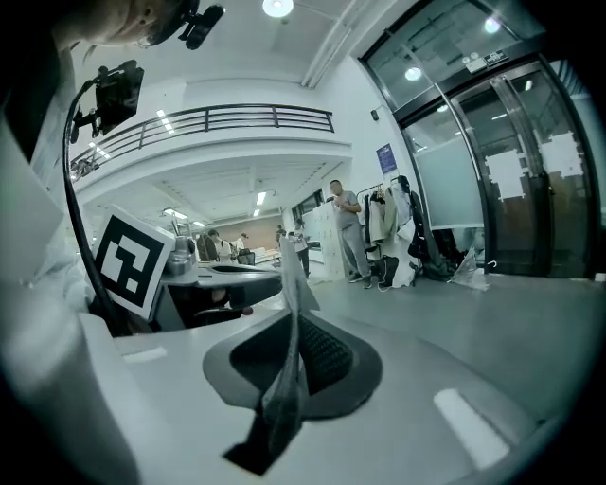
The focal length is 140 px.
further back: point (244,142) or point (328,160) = Point (328,160)
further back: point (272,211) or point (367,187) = Point (272,211)
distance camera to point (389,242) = 212 centimetres
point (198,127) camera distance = 181 centimetres
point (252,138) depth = 194 centimetres
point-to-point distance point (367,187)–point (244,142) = 236 centimetres
